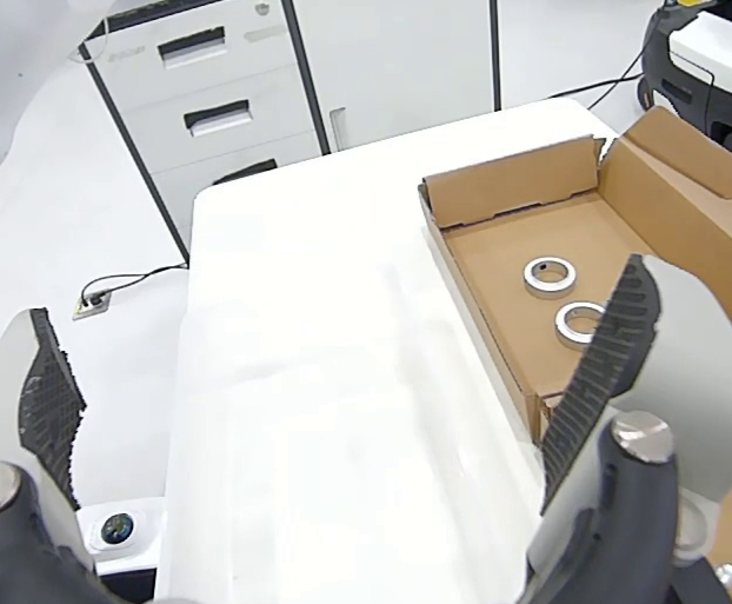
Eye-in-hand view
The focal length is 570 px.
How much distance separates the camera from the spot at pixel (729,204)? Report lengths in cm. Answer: 71.8 cm
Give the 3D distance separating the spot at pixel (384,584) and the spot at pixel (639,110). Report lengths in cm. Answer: 211.5 cm
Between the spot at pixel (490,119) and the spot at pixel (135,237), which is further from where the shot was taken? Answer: the spot at pixel (135,237)
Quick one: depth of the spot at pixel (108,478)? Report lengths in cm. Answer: 126.1 cm
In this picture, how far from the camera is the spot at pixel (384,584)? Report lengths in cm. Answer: 40.1 cm
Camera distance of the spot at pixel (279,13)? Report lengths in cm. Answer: 94.6 cm
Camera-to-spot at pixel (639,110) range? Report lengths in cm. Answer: 204.7 cm
